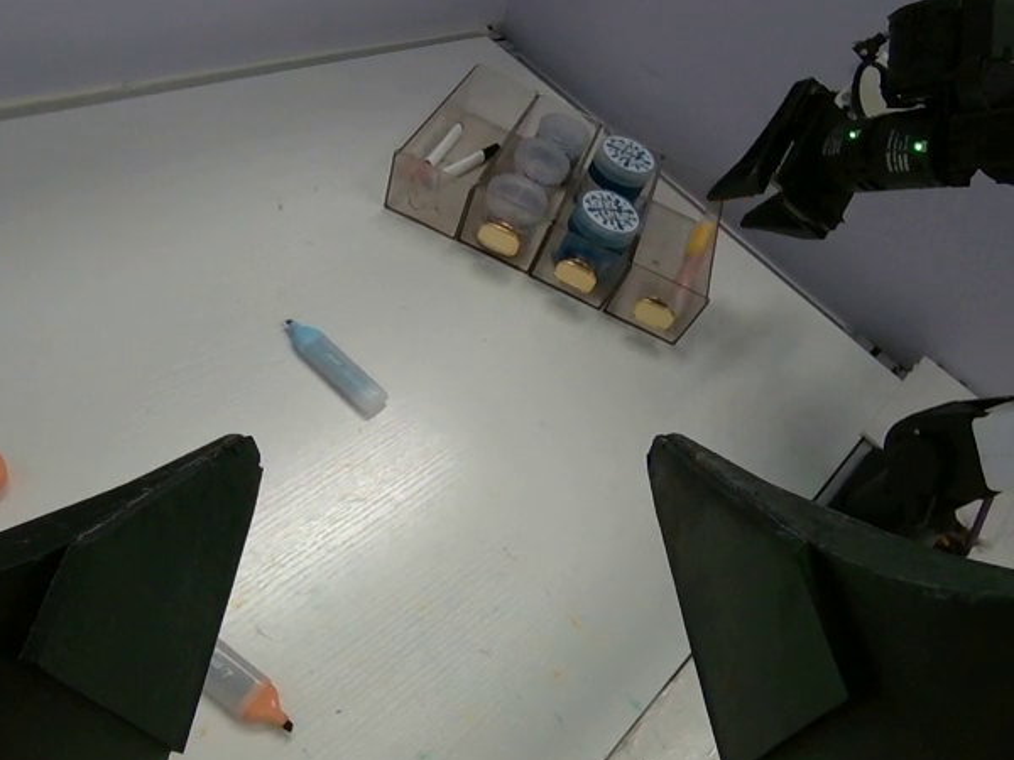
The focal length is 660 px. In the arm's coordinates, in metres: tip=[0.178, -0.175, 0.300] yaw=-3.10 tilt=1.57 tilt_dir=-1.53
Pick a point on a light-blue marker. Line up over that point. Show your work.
Light-blue marker: pixel (343, 374)
Spot straight below the gripper: (329, 722)
Error right in the image ≈ -0.022 m, ignoring height (the point only appears right of the landing spot because of the viewpoint)
Error up in the image ≈ 0.237 m
Image right, in the arm's axes = (cos(yaw), sin(yaw)) = (cos(-3.10), sin(-3.10)) = (-0.999, -0.042)
Image up, in the arm's axes = (-sin(yaw), cos(yaw)) = (0.042, -0.999)
Move = error right × image right + error up × image up = -0.022 × (-0.999, -0.042) + 0.237 × (0.042, -0.999) = (0.032, -0.236) m
Target = tip + move = (0.178, -0.175) + (0.032, -0.236) = (0.210, -0.411) m
Distance to move = √(0.032² + (-0.236)²) = 0.238 m
Lined up before the move (within 0.02 m)? 0.238 ≥ 0.02, so no
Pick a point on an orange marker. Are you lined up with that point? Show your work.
Orange marker: pixel (239, 686)
Spot straight below the gripper: (329, 722)
Error right in the image ≈ -0.051 m
Error up in the image ≈ 0.013 m
Image right, in the arm's axes = (cos(yaw), sin(yaw)) = (cos(-3.10), sin(-3.10)) = (-0.999, -0.042)
Image up, in the arm's axes = (-sin(yaw), cos(yaw)) = (0.042, -0.999)
Move = error right × image right + error up × image up = -0.051 × (-0.999, -0.042) + 0.013 × (0.042, -0.999) = (0.051, -0.011) m
Target = tip + move = (0.178, -0.175) + (0.051, -0.011) = (0.229, -0.186) m
Distance to move = √(0.051² + (-0.011)²) = 0.052 m
Lined up (within 0.02 m)? 0.052 ≥ 0.02, so no
